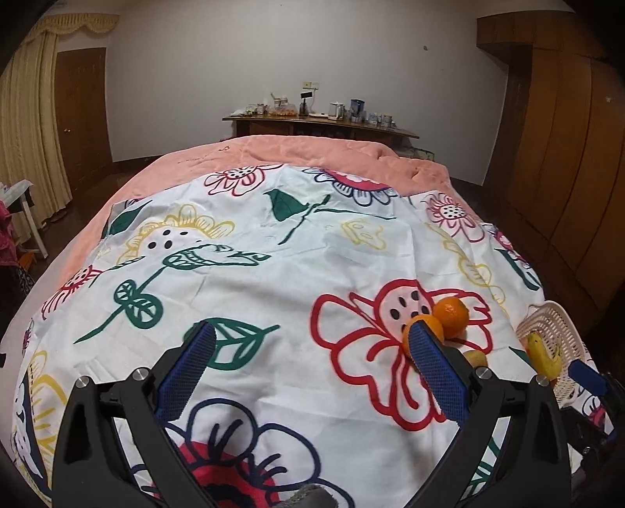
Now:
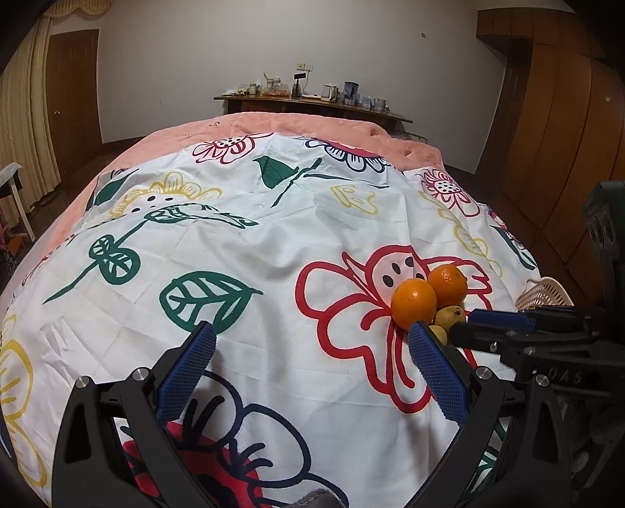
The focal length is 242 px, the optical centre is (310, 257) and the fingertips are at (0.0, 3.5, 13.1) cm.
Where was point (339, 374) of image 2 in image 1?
[347, 397]
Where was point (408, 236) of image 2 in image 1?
[414, 269]
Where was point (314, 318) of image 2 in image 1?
[326, 348]
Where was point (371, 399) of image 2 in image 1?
[376, 419]
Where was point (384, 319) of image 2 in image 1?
[390, 349]
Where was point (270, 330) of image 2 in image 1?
[284, 360]
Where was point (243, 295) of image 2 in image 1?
[257, 337]
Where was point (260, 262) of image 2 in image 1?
[274, 297]
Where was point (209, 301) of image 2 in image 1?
[227, 343]
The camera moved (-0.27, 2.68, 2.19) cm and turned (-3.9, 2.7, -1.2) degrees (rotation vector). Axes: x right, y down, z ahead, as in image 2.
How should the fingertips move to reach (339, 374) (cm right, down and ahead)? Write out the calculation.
Match in image 1: (347, 397)
Lens distortion: too large to triangulate
Depth by eye ~ 13.0 cm
Right of the camera ~ 1.7 cm
Down from the camera ~ 7.0 cm
From the fingertips = (right, down, depth) - fingertips = (1.7, 7.0, 13.0) - (0.0, 3.5, 13.1) = (1.7, 3.5, -0.1) cm
Between the fingers? no
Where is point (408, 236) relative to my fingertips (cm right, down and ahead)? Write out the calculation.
Match in image 1: (414, 269)
Lens distortion: too large to triangulate
Depth by eye ~ 25.2 cm
Right of the camera ~ 10.9 cm
Down from the camera ~ -2.3 cm
From the fingertips = (right, down, depth) - fingertips = (10.9, -2.3, 25.2) - (0.0, 3.5, 13.1) = (10.9, -5.8, 12.1) cm
Between the fingers? no
